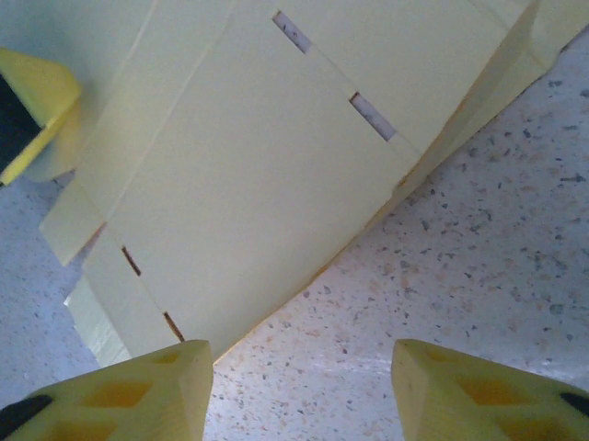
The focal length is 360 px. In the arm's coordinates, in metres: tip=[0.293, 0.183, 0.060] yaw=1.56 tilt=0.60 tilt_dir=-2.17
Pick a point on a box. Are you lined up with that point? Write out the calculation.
Box: at (268, 165)
Going straight down, the gripper lands at: (366, 299)
Gap right in the picture ≈ -0.042 m
Gap up in the picture ≈ 0.051 m
Picture right, in the arm's axes = (cos(yaw), sin(yaw)) = (cos(1.56), sin(1.56)) = (0.011, 1.000)
Picture up, in the arm's axes = (-sin(yaw), cos(yaw)) = (-1.000, 0.011)
Move = gap right * picture right + gap up * picture up = -0.042 * (0.011, 1.000) + 0.051 * (-1.000, 0.011) = (-0.051, -0.041) m
New position = tip + move = (0.293, 0.183) + (-0.051, -0.041) = (0.242, 0.142) m
Length of the move = sqrt((-0.051)^2 + (-0.041)^2) = 0.065 m
Lined up (within 0.02 m)? 0.065 >= 0.02, so no
